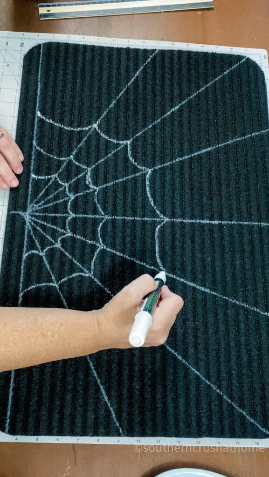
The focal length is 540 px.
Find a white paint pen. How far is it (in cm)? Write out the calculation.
Pixel: (146, 314)
Edges: (133, 345), (163, 271)
Apparent size = √((163 - 133)² + (345 - 271)²) = 80 px
Real size ≈ 10.0 cm
Depth = focal length · real size / apparent size = 540 · 10.0 / 80 = 67.5 cm
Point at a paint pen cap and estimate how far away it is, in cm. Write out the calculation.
Pixel: (140, 329)
Edges: (134, 345), (146, 311)
Apparent size = √((146 - 134)² + (345 - 311)²) = 36 px
Real size ≈ 4.4 cm
Depth = focal length · real size / apparent size = 540 · 4.4 / 36 = 66.0 cm
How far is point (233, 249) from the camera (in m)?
0.90
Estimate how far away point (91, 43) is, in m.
0.96
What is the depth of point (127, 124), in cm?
92.5
